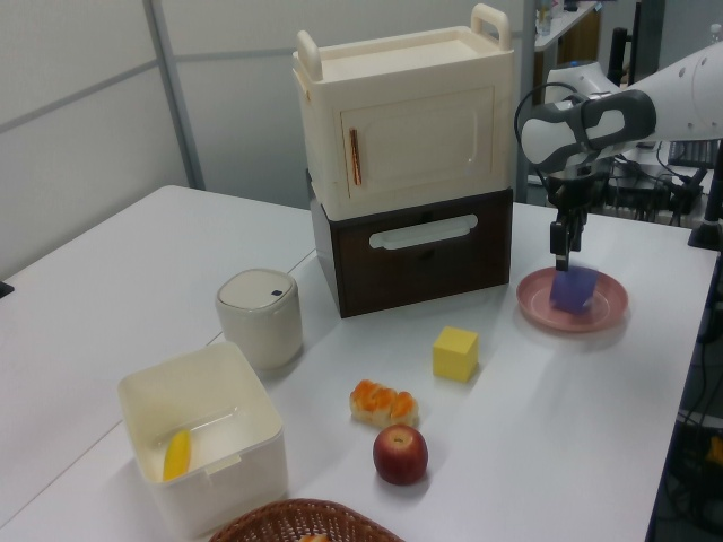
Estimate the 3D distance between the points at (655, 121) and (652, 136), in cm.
2.2
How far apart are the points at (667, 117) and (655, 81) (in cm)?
4.7
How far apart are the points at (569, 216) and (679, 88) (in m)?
0.39
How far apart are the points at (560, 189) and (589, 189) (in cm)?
4.7
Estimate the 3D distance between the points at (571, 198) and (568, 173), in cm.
4.7
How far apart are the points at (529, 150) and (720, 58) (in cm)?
31.5
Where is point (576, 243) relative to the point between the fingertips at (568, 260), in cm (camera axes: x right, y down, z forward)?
2.0, -3.1, 1.7
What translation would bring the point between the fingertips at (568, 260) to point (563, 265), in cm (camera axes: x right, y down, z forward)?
-2.3, 1.1, -4.4
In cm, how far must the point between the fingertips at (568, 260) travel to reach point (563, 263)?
5.3
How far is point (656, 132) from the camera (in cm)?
83.6
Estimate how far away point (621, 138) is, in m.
0.87
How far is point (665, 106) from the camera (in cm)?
81.4
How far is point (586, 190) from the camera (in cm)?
115.1
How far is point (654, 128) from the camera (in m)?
0.83
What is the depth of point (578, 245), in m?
1.27
